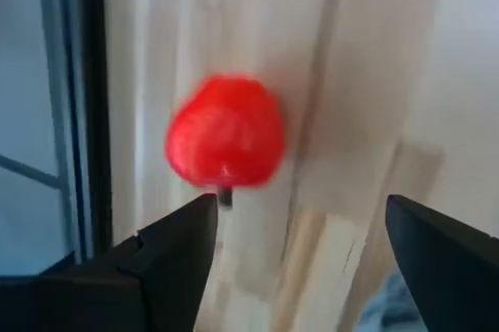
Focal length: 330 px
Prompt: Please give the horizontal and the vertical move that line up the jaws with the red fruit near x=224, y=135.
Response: left by 3.2cm, up by 1.0cm

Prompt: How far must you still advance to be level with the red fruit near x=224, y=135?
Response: around 4.9cm

